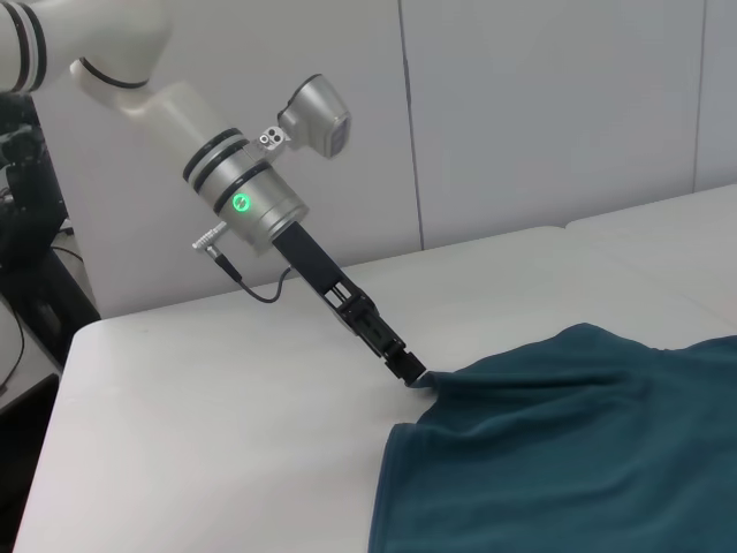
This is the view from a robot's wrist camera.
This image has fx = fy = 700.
Q: Tell me the distance from the viewpoint to the point at (261, 521). Answer in millimeters.
A: 474
Q: The point at (310, 491) — depth, in millimeters?
A: 494
Q: Is the point at (334, 252) nearer than 1000 mm to the camera or not? True or false?
A: true
Q: What's the depth to the point at (508, 190), in millimeters?
A: 861
Q: In terms of distance to the camera, which is greater: the point at (475, 212) or the point at (610, 381)?
A: point at (475, 212)
Q: Quick check: how far is the point at (334, 252) from the point at (475, 212), in millimeters?
A: 181
Q: What is the depth value of the point at (271, 271), in millimeters?
A: 841
